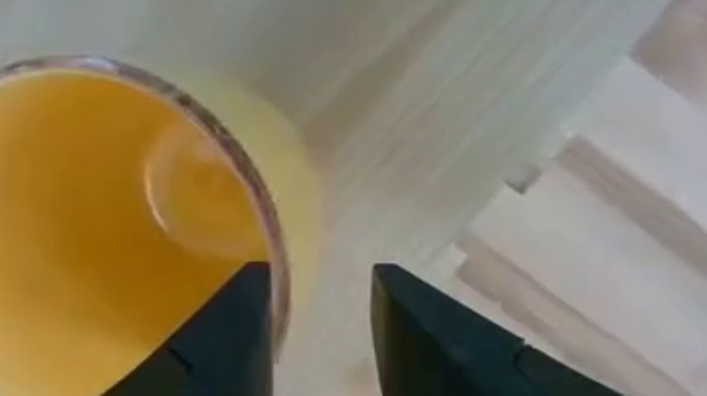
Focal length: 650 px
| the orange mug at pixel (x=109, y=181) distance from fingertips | 11 cm. |
